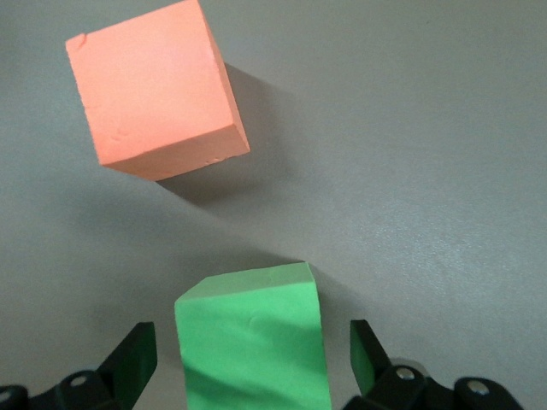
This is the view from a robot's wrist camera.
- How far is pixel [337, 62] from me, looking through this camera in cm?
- approx. 19.8 cm
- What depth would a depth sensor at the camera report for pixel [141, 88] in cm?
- approx. 14.3 cm
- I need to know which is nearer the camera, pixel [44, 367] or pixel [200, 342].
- pixel [200, 342]
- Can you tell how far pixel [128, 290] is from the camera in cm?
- approx. 19.9 cm
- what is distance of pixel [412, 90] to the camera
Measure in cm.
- approx. 19.4 cm
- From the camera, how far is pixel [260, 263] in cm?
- approx. 19.5 cm
